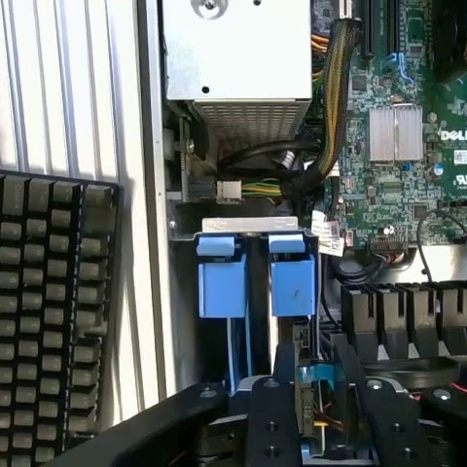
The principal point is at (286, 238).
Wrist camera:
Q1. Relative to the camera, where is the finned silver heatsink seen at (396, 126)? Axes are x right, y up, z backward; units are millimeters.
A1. (89, 90, -310)

